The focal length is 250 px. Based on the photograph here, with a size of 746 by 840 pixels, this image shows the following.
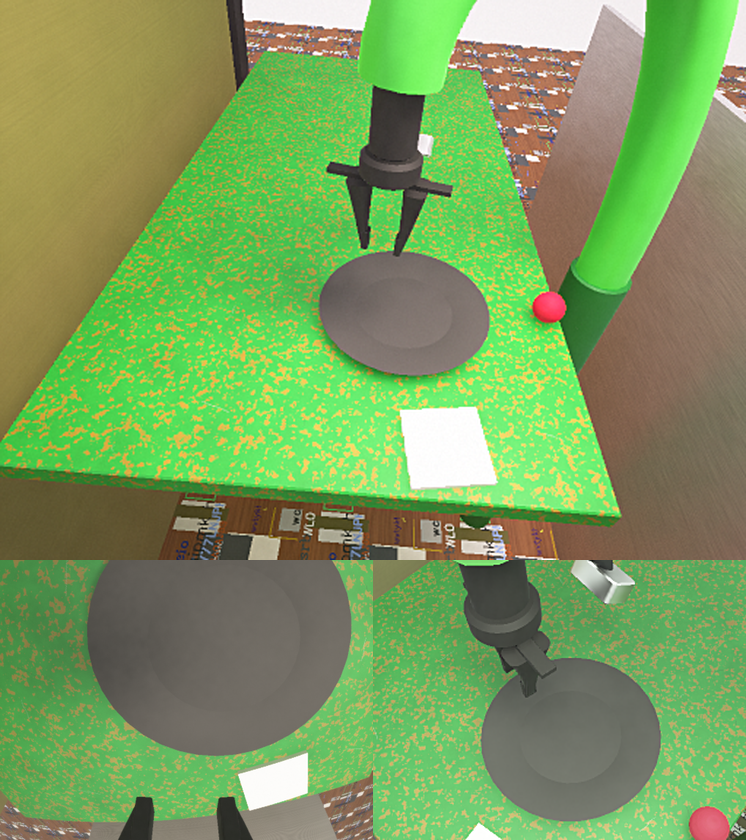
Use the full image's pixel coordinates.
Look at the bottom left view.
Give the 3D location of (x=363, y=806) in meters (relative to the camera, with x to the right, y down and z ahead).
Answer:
(1.846, 1.119, 1.934)

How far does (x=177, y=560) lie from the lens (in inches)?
6.34

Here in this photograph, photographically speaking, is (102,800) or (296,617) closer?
(296,617)

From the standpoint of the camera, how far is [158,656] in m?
0.206

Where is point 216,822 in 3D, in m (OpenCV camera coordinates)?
(0.078, 0.319, 0.585)

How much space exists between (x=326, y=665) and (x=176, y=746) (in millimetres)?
167

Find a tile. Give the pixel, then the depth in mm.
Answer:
(275, 781), 290 mm

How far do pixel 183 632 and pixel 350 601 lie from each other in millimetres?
159

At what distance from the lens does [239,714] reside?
0.236m

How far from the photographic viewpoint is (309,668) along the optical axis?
0.206 m

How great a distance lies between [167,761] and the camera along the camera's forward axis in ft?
0.909

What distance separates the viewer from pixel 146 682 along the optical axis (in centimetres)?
21.5

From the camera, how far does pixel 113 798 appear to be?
31.8cm

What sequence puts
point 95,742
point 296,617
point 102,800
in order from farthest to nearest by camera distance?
point 102,800 > point 95,742 > point 296,617

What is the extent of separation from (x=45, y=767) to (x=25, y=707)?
0.099 m

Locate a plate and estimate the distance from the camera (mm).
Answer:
[219, 632], 195 mm

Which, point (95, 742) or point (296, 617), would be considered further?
point (95, 742)

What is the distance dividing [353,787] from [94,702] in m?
2.303

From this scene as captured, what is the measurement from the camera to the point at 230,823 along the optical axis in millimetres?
95
